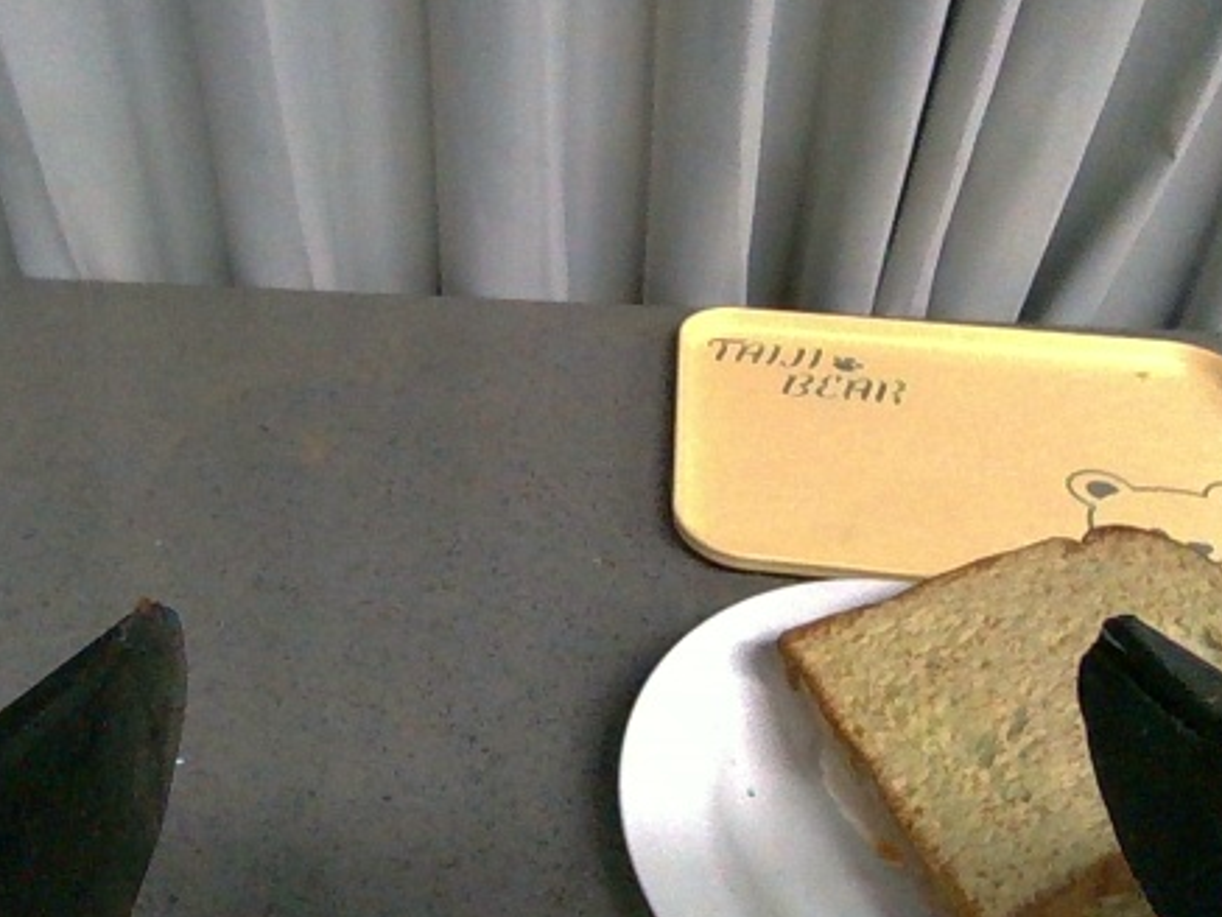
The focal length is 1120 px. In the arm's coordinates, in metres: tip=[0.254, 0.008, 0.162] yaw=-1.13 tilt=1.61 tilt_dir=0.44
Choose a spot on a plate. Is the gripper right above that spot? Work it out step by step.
Plate: at (750, 845)
Going straight down, the gripper lands: below the image
Gap right in the image ≈ 0.073 m
Gap up in the image ≈ 0.173 m
Image right, in the arm's axes = (cos(yaw), sin(yaw)) = (cos(-1.13), sin(-1.13)) = (0.427, -0.904)
Image up, in the arm's axes = (-sin(yaw), cos(yaw)) = (0.904, 0.427)
Move = gap right × image right + gap up × image up = 0.073 × (0.427, -0.904) + 0.173 × (0.904, 0.427) = (0.188, 0.008) m
New position = tip + move = (0.254, 0.008) + (0.188, 0.008) = (0.442, 0.016) m
Length of the move = √(0.188² + 0.008²) = 0.188 m
Lined up (within 0.02 m)? 0.188 ≥ 0.02, so no
